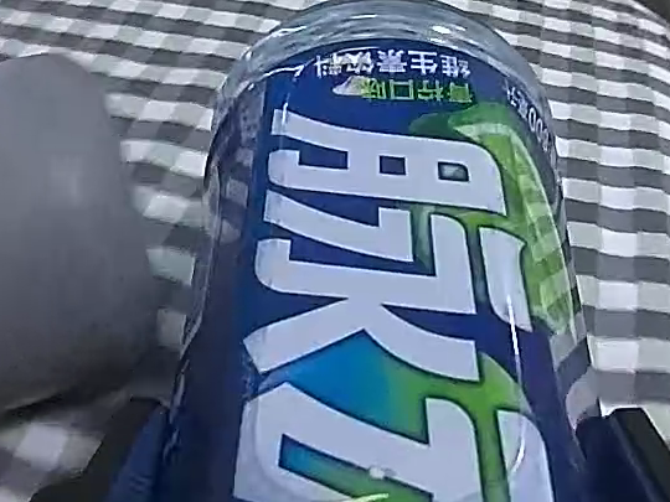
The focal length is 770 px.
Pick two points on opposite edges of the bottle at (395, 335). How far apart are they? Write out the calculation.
Physical span ~ 5.3 cm
Edges: (183, 358), (581, 315)
Apparent span = sqrt((581 - 183)**2 + (358 - 315)**2) = 400 px
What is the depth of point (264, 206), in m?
0.104
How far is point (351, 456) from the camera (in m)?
0.077
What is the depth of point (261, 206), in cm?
10.4
